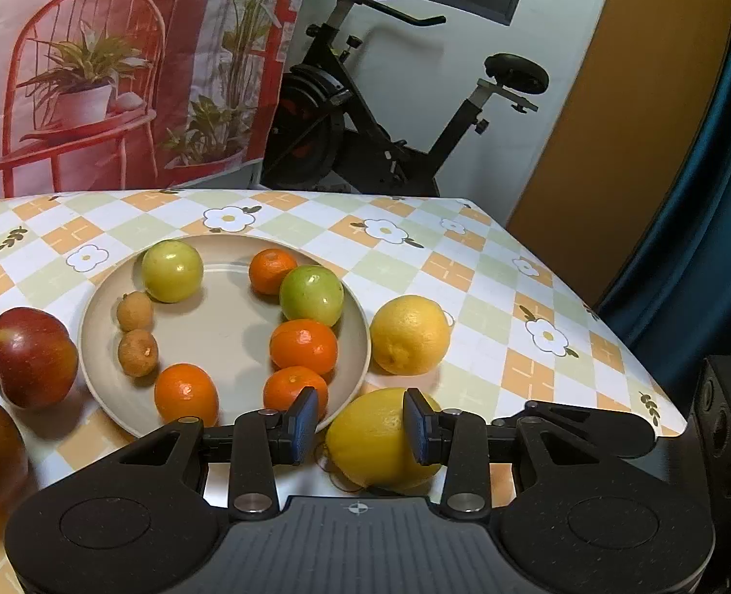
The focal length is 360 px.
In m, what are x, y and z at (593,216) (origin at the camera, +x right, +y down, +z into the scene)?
(0.535, -0.194, 0.718)

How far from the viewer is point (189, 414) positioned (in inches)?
6.35

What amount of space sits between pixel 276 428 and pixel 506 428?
0.229ft

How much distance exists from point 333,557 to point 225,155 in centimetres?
123.5

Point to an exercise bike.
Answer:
[366, 129]

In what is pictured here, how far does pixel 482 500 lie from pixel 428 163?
119.8 cm

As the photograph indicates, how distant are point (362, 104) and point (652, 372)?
116.7 centimetres

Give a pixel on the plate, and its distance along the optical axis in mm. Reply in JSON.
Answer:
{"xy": [211, 332], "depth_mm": 240}

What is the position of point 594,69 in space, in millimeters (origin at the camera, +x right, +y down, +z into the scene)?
(503, -504, 559)

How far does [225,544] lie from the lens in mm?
46

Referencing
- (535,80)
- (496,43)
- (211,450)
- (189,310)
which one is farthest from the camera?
(496,43)

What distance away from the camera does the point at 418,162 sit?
115.3 cm

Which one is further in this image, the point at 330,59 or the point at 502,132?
the point at 502,132

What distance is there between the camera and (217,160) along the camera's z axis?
3.468 ft

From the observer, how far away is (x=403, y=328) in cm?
23.3

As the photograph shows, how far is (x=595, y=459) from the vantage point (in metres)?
0.066

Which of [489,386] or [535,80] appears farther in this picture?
[535,80]

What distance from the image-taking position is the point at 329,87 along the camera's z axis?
1.125 meters

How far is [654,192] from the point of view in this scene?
0.608m
